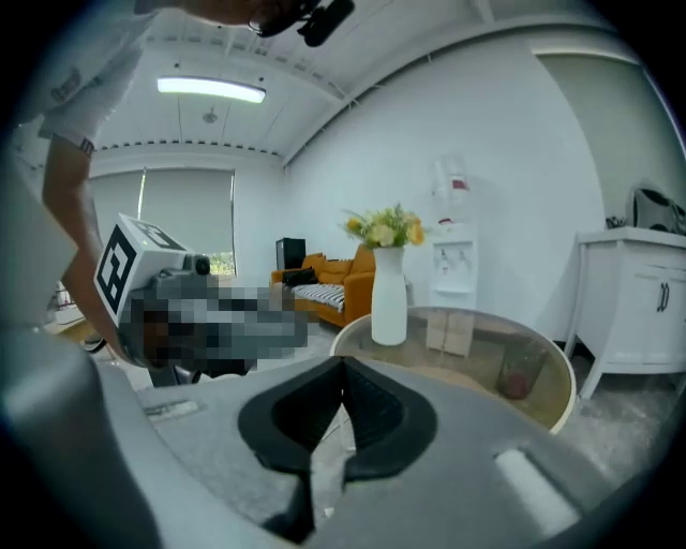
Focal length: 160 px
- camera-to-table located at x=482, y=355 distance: 30.2 cm
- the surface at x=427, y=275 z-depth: 132.9 cm
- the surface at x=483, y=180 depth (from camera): 87.7 cm
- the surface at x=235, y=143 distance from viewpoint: 209.6 cm
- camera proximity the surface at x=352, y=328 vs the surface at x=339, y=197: the surface at x=352, y=328
